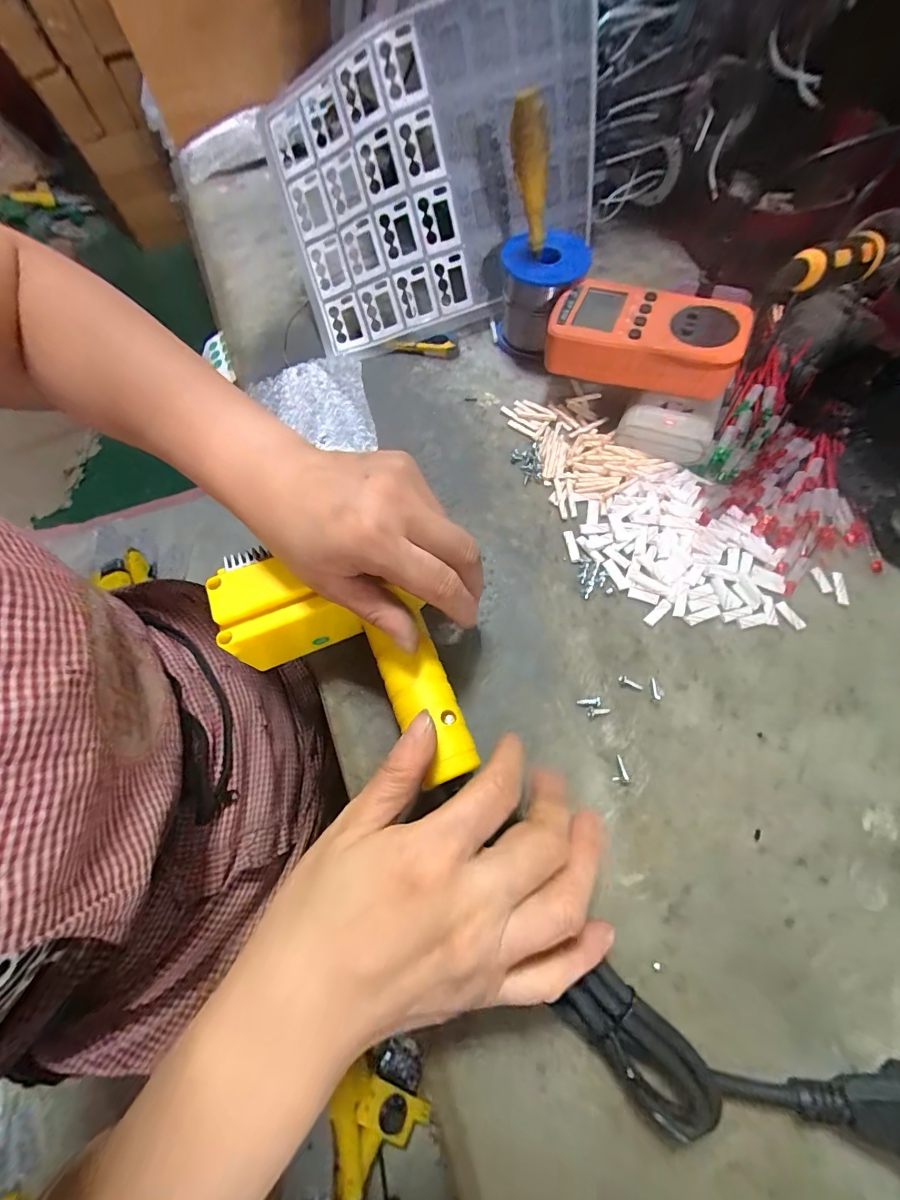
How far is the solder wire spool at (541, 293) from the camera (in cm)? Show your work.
Edge pixels: (566, 230), (502, 349)
Real size ≈ 11.0 cm
Apparent size = sqrt((566 - 502)^2 + (349 - 230)^2) = 135 px
Focal length ≈ 420 px
Depth = focal length * real size / apparent size = 420 * 11.0 / 135 = 34.2 cm
